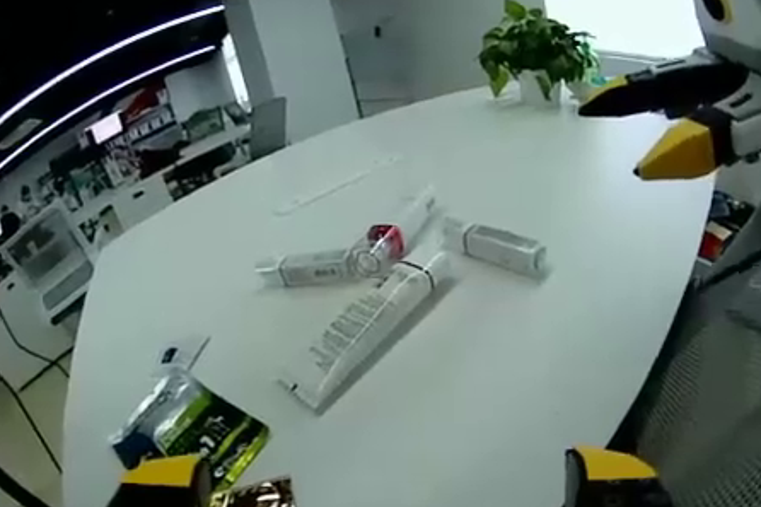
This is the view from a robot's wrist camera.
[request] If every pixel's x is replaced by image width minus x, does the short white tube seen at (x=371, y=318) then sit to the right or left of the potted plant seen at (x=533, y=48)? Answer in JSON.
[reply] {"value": "right"}
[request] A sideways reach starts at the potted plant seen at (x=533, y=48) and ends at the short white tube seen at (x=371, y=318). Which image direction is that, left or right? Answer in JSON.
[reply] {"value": "left"}
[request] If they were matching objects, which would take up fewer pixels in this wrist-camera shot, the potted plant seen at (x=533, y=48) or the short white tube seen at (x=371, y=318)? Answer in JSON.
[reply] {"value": "the potted plant"}
